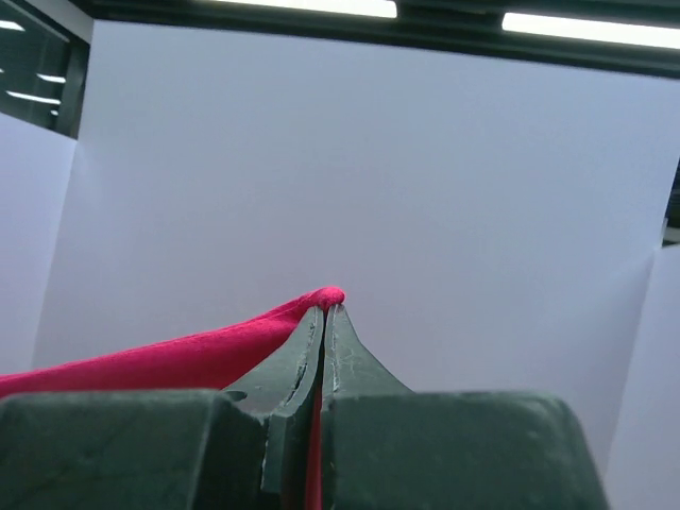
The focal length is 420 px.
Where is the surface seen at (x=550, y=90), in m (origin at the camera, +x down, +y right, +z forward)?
(-0.323, 0.402, 0.802)

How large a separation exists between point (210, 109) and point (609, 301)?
89.8cm

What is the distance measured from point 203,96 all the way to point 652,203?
928 millimetres

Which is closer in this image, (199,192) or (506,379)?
(506,379)

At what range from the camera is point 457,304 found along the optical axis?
0.839 m

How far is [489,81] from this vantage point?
2.684 ft

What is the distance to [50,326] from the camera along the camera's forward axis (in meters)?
0.971

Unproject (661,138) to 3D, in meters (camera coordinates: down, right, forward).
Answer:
(-0.223, 0.597, 0.776)

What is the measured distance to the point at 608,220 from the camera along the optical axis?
79.5cm

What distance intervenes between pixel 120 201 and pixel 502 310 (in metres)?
0.858

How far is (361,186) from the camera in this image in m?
0.860

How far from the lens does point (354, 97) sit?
2.809 feet

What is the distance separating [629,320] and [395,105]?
0.615m

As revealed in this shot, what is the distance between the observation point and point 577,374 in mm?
808

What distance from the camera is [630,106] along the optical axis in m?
0.782

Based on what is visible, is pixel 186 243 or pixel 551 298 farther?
pixel 186 243

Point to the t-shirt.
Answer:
[160, 362]

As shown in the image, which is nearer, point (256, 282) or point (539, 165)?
point (539, 165)
